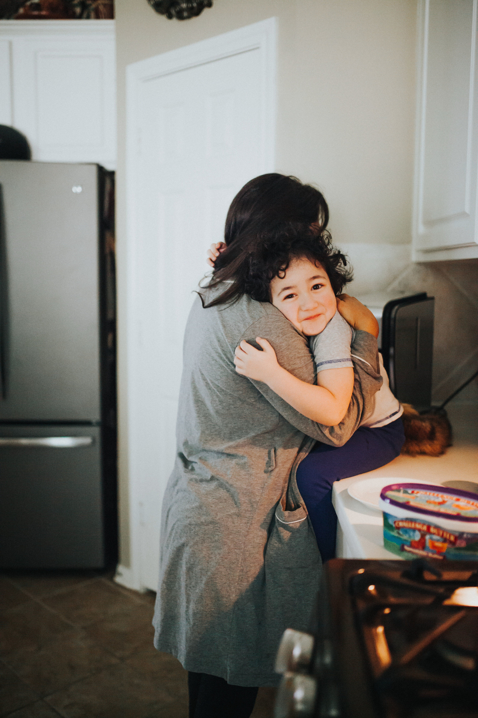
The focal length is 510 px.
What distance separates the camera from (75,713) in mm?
1584

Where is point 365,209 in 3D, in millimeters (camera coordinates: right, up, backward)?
(440, 516, -1770)

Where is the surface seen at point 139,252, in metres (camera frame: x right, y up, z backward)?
(-0.42, 0.44, -2.13)

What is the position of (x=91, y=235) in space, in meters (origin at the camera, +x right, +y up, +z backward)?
(-0.63, 0.53, -2.18)

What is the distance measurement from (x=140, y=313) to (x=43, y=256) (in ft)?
1.61

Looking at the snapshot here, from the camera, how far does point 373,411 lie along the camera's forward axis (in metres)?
1.17

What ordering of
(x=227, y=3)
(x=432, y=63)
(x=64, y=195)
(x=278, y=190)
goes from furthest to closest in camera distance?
(x=64, y=195), (x=227, y=3), (x=432, y=63), (x=278, y=190)

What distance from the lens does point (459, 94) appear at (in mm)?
1341

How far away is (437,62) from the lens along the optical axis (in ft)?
4.88

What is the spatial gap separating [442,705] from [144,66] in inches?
87.4

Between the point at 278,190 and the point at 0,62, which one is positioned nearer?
the point at 278,190

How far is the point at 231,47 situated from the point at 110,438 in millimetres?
1785

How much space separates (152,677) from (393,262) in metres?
1.66

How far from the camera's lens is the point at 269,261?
1.01 meters

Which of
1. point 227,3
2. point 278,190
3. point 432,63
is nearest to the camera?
point 278,190

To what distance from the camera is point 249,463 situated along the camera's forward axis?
1.06m

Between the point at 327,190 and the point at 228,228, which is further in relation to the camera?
the point at 327,190

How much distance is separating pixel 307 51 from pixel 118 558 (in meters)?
2.34

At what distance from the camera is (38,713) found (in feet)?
5.21

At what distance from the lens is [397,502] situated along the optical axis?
0.79m

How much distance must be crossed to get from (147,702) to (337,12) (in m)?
2.34

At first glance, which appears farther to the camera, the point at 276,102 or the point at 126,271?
the point at 126,271

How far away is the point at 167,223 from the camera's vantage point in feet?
6.78
